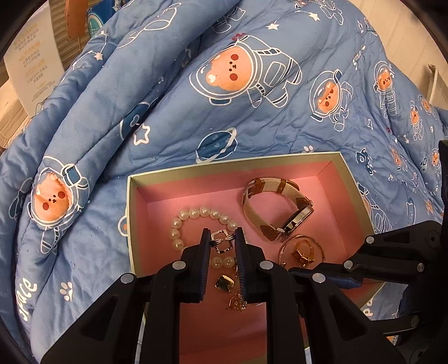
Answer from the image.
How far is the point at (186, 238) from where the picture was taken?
Looks like 13.9 cm.
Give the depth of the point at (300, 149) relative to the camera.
20.1 cm.
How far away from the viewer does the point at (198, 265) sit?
It's roughly 8.2 cm from the lens.
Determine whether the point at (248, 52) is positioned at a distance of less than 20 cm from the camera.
Yes
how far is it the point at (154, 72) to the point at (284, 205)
17.3 cm
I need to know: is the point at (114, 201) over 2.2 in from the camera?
Yes
